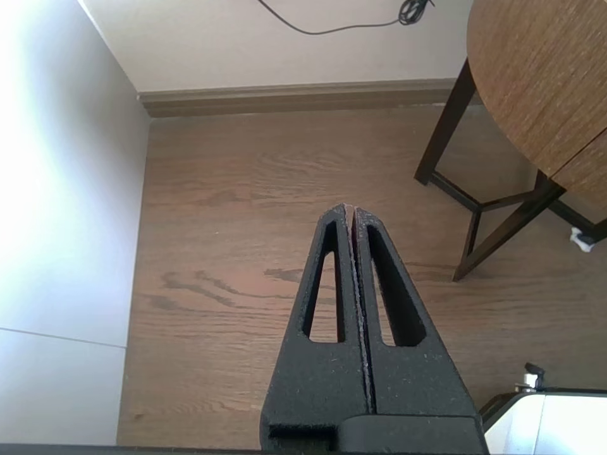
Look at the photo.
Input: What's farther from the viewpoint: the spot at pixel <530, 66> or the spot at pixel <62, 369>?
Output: the spot at pixel <62, 369>
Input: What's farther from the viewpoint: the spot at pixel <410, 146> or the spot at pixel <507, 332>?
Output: the spot at pixel <410, 146>
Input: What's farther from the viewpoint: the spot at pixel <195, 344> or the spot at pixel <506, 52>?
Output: the spot at pixel <195, 344>
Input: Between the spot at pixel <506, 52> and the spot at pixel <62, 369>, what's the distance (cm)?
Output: 67.1 cm
